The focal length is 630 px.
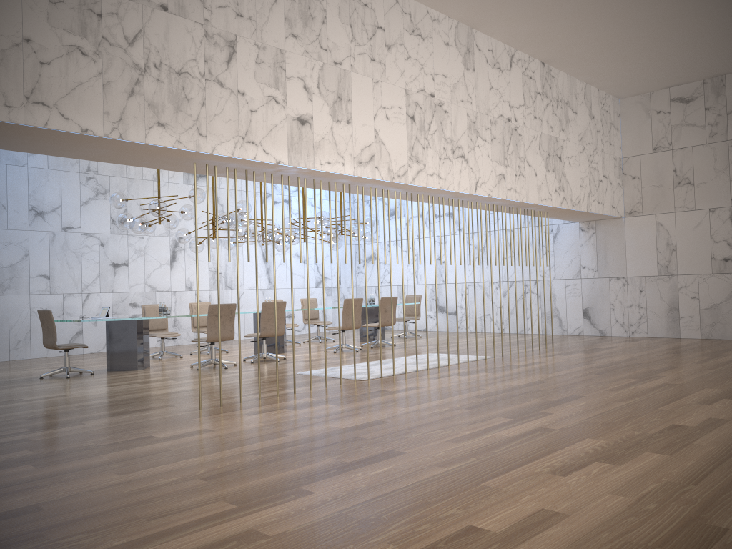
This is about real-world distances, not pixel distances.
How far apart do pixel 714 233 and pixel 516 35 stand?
570 cm

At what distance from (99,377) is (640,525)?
26.1ft

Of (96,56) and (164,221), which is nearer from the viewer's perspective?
(96,56)

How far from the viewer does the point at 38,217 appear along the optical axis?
12.5m

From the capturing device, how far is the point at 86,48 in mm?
5305

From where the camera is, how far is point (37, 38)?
16.5 feet

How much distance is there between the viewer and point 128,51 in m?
5.57

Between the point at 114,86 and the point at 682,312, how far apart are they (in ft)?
36.8

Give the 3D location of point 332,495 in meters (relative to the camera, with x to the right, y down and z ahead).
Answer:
(-0.19, 1.22, 3.50)

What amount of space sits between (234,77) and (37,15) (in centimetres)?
185

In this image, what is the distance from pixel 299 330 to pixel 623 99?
9702mm

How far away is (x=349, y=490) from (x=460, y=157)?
6.40 m

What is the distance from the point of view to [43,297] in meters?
12.5

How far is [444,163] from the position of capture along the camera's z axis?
884 centimetres

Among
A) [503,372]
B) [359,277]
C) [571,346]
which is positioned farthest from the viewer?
[359,277]

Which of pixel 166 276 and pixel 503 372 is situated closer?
pixel 503 372

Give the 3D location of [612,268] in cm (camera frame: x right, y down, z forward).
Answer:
(523, -13, 1347)

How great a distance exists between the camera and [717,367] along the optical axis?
822 centimetres

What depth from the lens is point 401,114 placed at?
323 inches

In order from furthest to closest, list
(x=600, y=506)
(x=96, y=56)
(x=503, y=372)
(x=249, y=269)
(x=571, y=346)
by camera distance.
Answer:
(x=249, y=269) → (x=571, y=346) → (x=503, y=372) → (x=96, y=56) → (x=600, y=506)

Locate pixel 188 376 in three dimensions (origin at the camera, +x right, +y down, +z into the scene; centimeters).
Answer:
(-250, 143, 891)

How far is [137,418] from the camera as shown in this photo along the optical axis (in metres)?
5.91

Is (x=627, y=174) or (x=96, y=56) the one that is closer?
(x=96, y=56)
